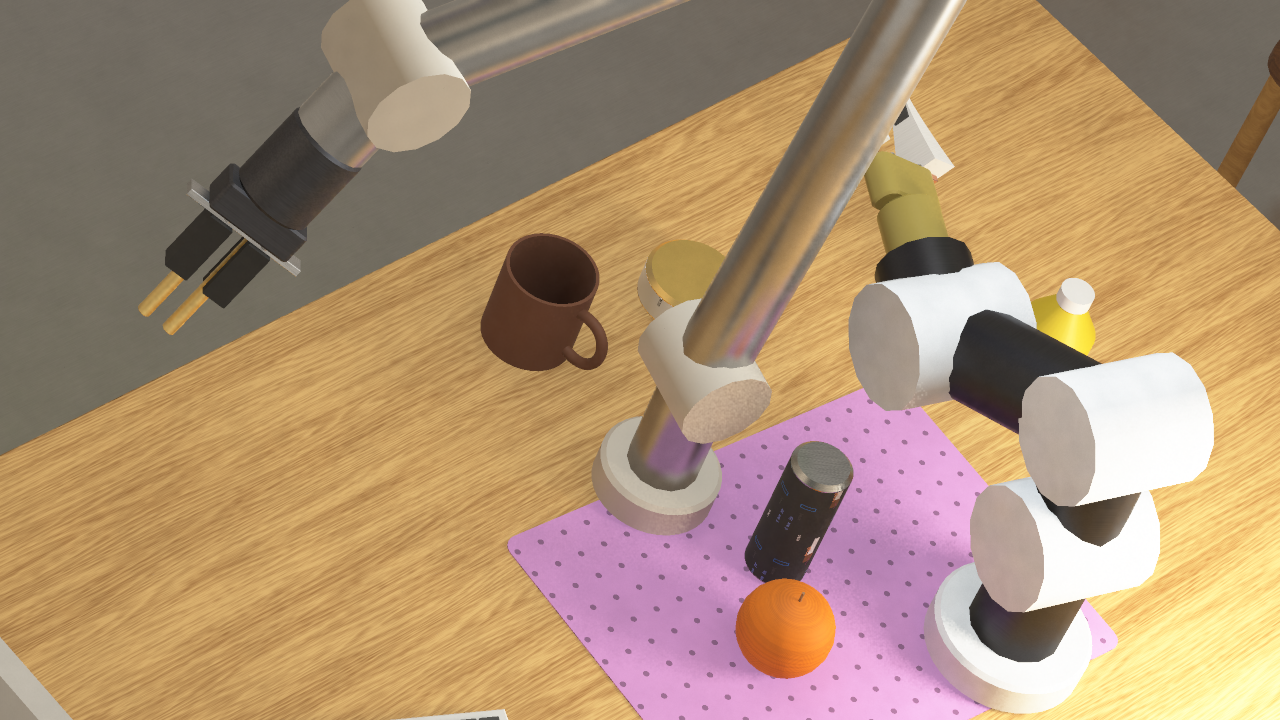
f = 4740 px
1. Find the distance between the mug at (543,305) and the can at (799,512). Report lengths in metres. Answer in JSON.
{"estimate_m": 0.28}
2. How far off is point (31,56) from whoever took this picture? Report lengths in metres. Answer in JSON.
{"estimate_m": 5.36}
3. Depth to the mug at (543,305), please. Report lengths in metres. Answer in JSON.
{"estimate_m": 3.91}
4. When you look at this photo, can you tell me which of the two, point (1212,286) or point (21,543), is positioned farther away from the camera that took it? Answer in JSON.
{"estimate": "point (1212,286)"}
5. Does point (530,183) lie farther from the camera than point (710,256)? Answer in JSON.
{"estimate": true}
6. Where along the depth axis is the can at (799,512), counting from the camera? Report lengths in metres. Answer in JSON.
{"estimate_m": 3.82}
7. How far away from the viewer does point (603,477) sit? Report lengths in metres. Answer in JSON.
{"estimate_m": 3.88}
